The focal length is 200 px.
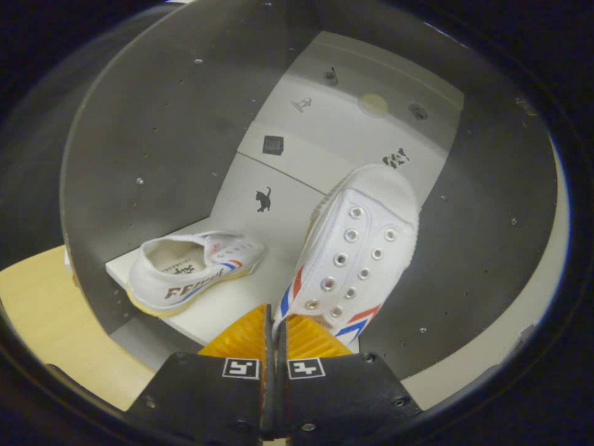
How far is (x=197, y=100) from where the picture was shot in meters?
0.155

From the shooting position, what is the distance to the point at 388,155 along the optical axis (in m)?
0.299

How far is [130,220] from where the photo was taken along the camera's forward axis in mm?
166

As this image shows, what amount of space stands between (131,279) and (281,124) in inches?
13.31

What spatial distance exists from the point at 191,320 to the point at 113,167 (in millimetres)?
183

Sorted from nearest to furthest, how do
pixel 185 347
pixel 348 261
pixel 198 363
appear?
pixel 198 363 < pixel 348 261 < pixel 185 347

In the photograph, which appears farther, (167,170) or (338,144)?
(338,144)

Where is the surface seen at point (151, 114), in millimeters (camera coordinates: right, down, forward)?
(-127, -116, 117)

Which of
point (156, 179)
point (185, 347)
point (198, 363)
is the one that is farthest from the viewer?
point (185, 347)

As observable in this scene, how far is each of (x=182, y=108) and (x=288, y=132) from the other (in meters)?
0.199

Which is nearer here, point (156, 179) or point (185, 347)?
point (156, 179)

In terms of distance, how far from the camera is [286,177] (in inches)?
13.12

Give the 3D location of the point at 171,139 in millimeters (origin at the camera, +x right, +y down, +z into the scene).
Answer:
(-130, -105, 163)

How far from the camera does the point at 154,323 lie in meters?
0.260

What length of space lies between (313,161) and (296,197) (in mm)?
78

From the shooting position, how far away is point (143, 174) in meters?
0.155

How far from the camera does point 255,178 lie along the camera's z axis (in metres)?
0.340

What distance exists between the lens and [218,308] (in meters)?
0.181

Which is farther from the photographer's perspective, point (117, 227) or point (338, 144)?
point (338, 144)

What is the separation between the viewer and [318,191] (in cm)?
33.3

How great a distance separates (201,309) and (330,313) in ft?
0.428

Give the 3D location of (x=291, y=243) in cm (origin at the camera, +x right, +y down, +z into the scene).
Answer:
(-0.9, 4.3, 36.4)

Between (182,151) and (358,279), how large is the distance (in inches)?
9.24
